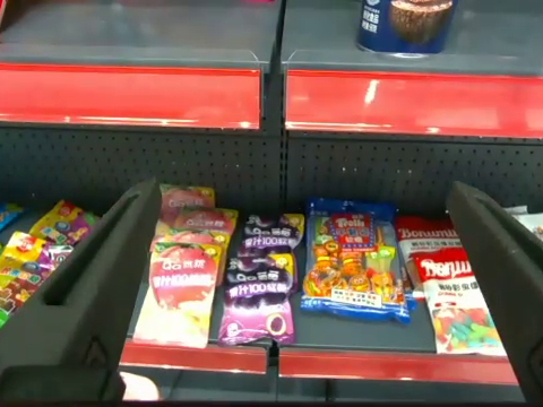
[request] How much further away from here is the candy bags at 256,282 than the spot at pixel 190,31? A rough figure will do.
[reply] The candy bags at 256,282 is farther by 29 cm.
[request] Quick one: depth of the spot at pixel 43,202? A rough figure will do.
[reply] Somewhere near 77 cm.
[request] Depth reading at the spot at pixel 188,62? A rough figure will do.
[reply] That's 25 cm.
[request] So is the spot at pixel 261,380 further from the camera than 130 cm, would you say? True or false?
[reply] False
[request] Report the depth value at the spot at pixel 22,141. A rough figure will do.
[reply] The spot at pixel 22,141 sits about 69 cm away.
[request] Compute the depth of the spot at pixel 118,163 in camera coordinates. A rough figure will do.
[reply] About 70 cm from the camera.
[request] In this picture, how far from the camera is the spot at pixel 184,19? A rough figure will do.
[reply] Approximately 34 cm.
